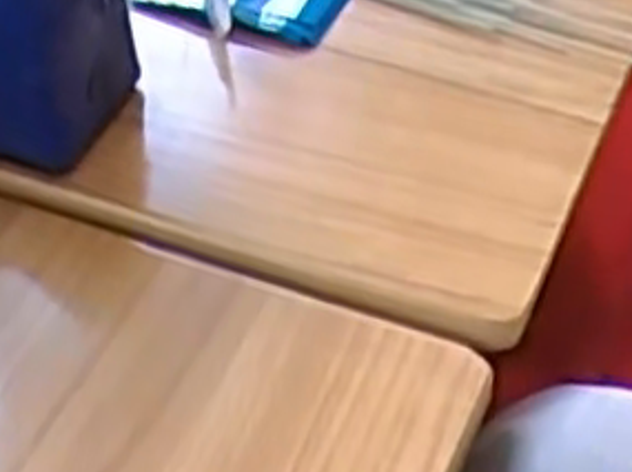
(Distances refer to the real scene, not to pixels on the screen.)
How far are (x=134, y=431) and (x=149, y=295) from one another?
0.061 m

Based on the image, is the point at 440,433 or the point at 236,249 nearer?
the point at 440,433

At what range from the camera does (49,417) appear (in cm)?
50.0

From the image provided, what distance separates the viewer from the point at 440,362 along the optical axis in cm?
51.4

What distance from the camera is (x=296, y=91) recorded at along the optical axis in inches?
23.84

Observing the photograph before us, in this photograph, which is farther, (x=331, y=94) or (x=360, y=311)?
(x=331, y=94)

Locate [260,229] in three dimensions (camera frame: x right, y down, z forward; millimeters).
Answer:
(-21, -3, 551)

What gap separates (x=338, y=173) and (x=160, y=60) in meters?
0.105

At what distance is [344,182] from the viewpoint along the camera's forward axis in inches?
22.33

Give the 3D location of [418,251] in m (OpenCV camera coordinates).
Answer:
(0.037, 0.006, 0.543)

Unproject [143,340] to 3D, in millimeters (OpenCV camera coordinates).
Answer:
(-62, 38, 522)

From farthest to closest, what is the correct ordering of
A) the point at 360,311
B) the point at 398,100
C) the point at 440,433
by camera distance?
the point at 398,100 > the point at 360,311 > the point at 440,433

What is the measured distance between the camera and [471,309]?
0.525 meters

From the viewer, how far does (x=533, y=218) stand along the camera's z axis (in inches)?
21.84

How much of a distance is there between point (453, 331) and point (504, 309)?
1.9cm

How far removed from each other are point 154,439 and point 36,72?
0.150 m

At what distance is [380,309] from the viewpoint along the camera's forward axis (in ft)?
1.741

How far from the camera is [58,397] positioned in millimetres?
505

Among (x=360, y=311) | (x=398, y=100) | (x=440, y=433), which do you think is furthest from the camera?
(x=398, y=100)

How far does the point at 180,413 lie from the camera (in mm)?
505

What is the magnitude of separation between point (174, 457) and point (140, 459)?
0.011m

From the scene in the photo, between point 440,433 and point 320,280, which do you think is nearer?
point 440,433

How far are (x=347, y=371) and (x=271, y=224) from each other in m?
0.070
